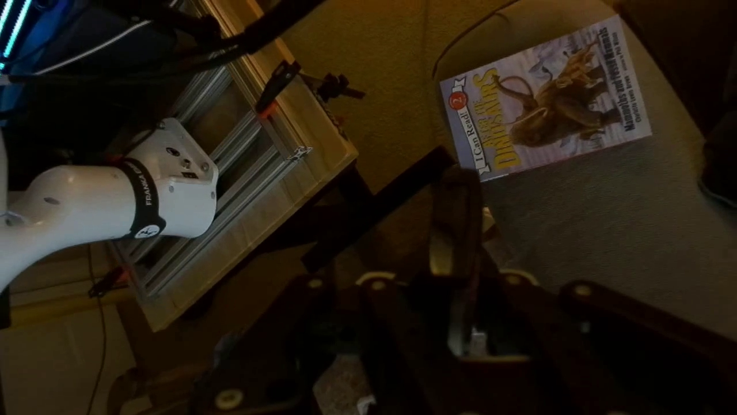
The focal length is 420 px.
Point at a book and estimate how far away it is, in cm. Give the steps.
Position in the image: (543, 107)
Edges: (528, 49), (559, 160)
Apparent span = sqrt((559 - 528)**2 + (160 - 49)**2) = 115 px
Physical span ~ 15.3 cm
Depth = focal length * physical span / apparent span = 420 * 15.3 / 115 = 55.9 cm
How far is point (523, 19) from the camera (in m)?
0.566
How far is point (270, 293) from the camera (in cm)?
169.0
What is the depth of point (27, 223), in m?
0.538
